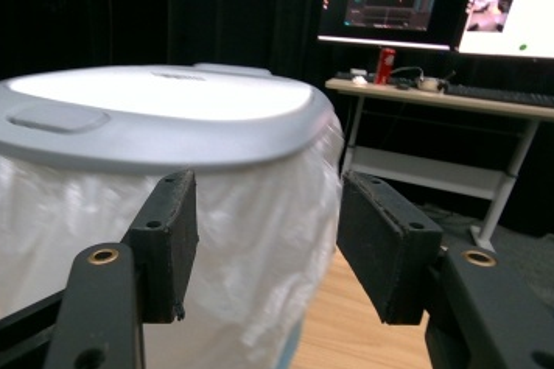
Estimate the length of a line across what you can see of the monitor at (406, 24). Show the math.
Real span: about 61.3 cm
Edge pixels: (319, 24), (462, 24)
Span in the image = 462 - 319 = 143 px
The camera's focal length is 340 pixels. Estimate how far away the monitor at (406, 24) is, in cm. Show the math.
Depth = focal length * real span / span in the image = 340 * 61.3 / 143 = 145.7 cm
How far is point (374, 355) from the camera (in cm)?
33.5
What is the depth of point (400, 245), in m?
0.074
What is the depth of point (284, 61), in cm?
203.0
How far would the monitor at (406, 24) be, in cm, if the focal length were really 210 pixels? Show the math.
Depth = focal length * real span / span in the image = 210 * 61.3 / 143 = 90.0 cm
